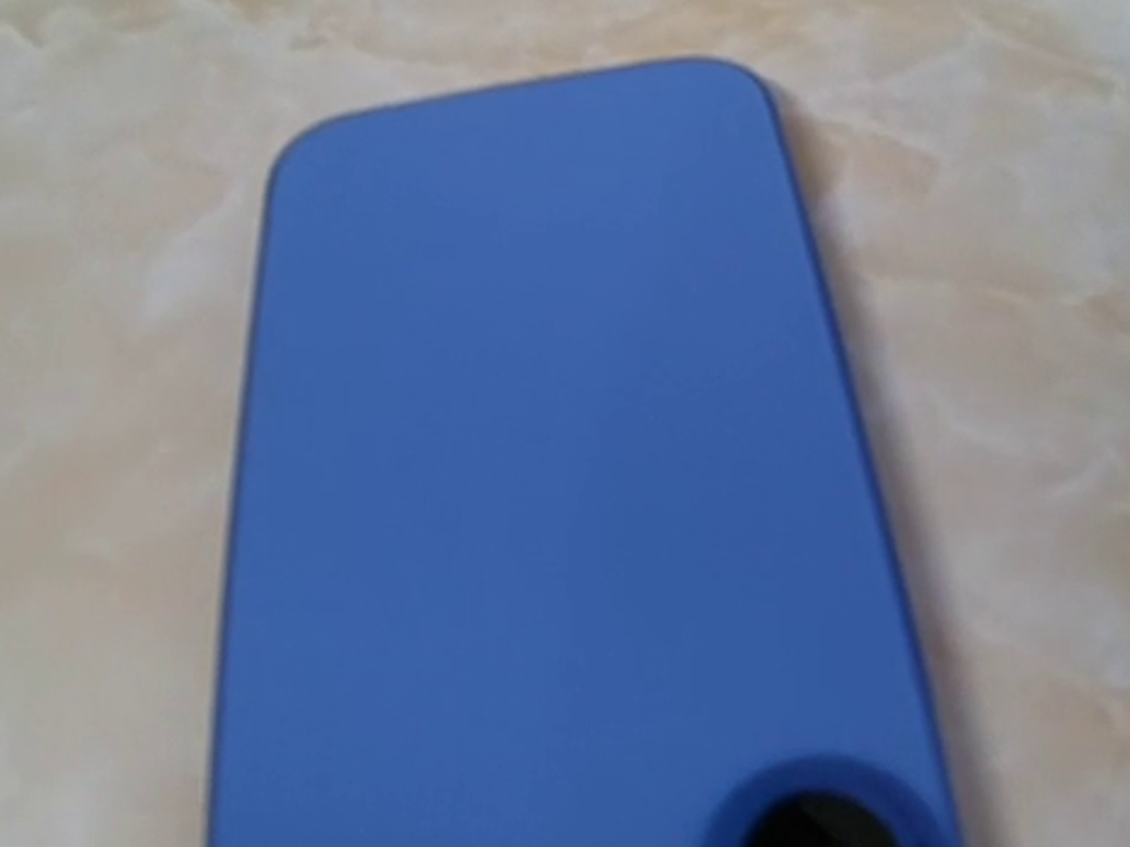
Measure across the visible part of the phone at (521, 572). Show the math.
Physical size: about 7.0 cm
Endpoints: (228, 572), (896, 572)
Apparent size = 896 - 228 = 668 px
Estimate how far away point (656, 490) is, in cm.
12.9
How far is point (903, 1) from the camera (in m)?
0.181
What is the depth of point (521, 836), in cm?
11.1
